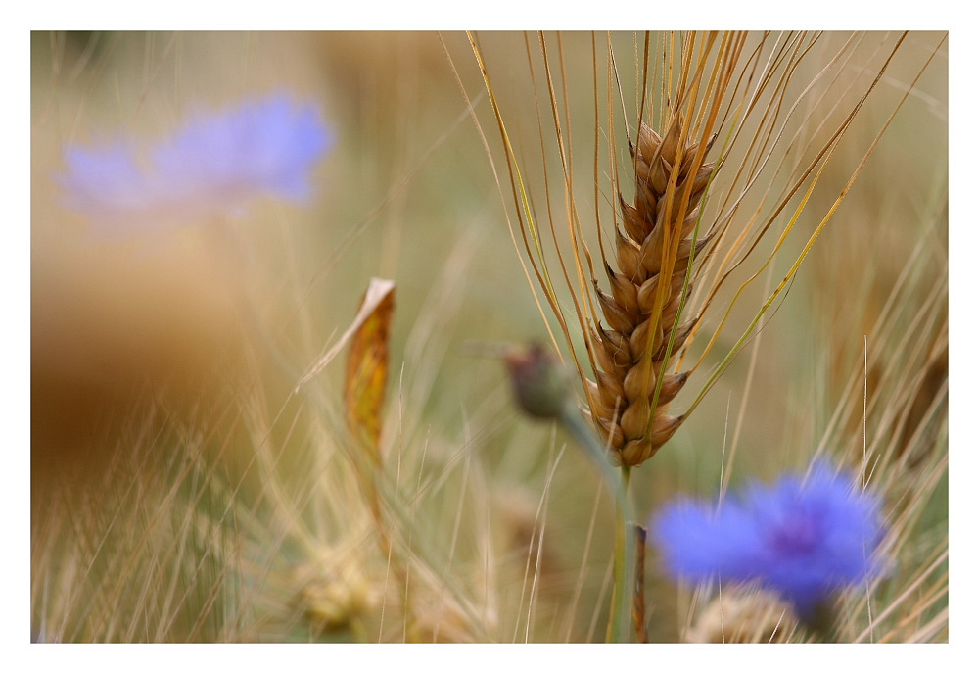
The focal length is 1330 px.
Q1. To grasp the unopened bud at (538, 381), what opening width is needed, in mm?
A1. 10 millimetres

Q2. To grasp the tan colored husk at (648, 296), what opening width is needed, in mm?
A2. 15 millimetres

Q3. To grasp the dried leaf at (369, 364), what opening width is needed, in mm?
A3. 8 millimetres

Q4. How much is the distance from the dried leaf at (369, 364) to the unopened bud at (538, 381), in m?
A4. 0.044 metres

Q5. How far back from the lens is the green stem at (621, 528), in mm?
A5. 246 millimetres

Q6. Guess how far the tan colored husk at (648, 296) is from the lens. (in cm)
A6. 23.7 centimetres

